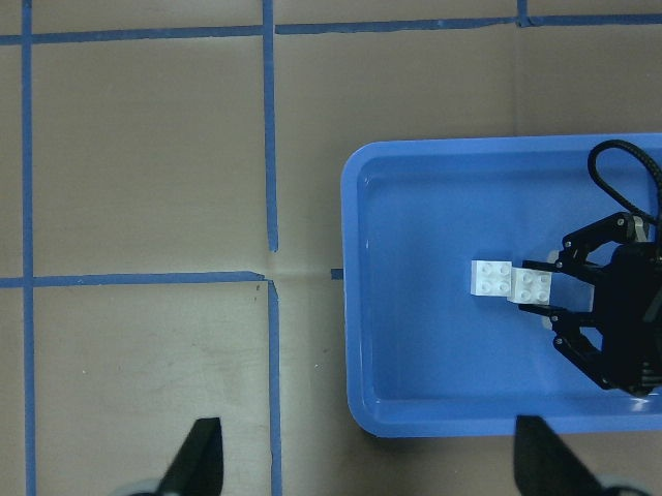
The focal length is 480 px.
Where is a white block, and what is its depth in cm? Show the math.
Location: (490, 274)
Opposite edges: (472, 277), (510, 279)
Span in the image = √((510 - 472)² + (279 - 277)²) = 38 px
Physical span ≈ 3.5 cm
Depth = focal length · physical span / span in the image = 480 · 3.5 / 38 = 44.2 cm
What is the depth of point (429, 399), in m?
0.457
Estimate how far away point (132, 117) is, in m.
0.470
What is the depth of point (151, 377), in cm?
46.5
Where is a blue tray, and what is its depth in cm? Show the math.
Location: (447, 362)
Opposite edges: (500, 138), (509, 433)
Span in the image = √((509 - 500)² + (433 - 138)²) = 295 px
Physical span ≈ 26.2 cm
Depth = focal length · physical span / span in the image = 480 · 26.2 / 295 = 42.6 cm
